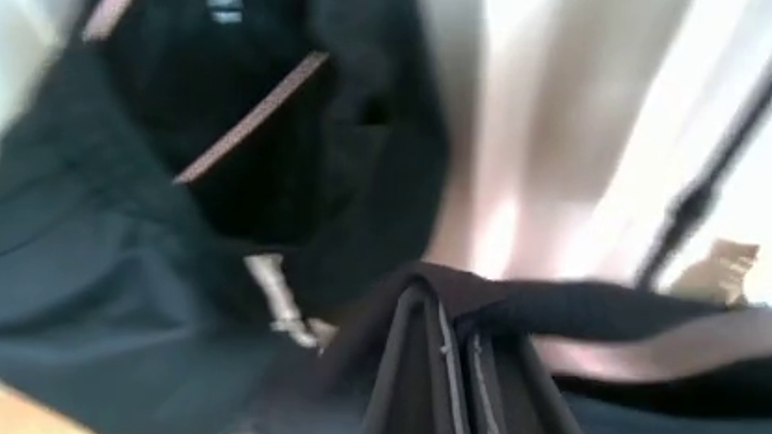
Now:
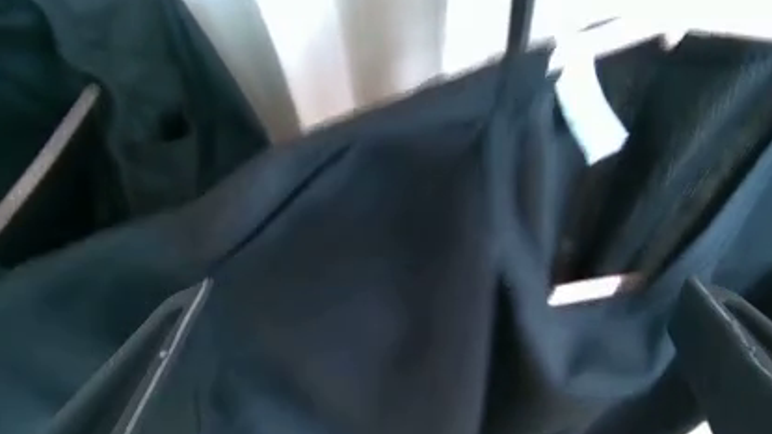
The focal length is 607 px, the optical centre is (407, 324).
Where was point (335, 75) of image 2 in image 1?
[528, 91]
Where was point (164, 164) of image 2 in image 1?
[358, 147]
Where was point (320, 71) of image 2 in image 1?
[516, 84]
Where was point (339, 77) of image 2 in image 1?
[531, 94]
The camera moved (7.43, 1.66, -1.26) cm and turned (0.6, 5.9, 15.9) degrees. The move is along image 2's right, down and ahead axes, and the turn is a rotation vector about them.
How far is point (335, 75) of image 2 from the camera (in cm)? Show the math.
Same point in image 1: (528, 91)
Lens distortion: small
With the camera's turn undone = (528, 91) rotated by (-0.6, -5.9, -15.9) degrees = (398, 85)
Shift in x = 398 − 335 = 63 px
Pixels from centre = 398 − 407 = -9 px
Depth = (focal length × move right − pixels from centre × move ahead) ÷ shift = (607 × 7.43 − (-9) × (-1.26)) ÷ 63 = (4510.01 − 11.34) ÷ 63 = 4498.67 ÷ 63 = 71.4 cm
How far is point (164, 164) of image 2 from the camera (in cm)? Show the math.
Same point in image 1: (358, 147)
Lens distortion: small
With the camera's turn undone = (358, 147) rotated by (-0.6, -5.9, -15.9) degrees = (249, 180)
Shift in x = 249 − 164 = 85 px
Pixels from centre = 249 − 407 = -158 px
Depth = (focal length × move right − pixels from centre × move ahead) ÷ shift = (607 × 7.43 − (-158) × (-1.26)) ÷ 85 = (4510.01 − 199.08) ÷ 85 = 4310.93 ÷ 85 = 50.7 cm
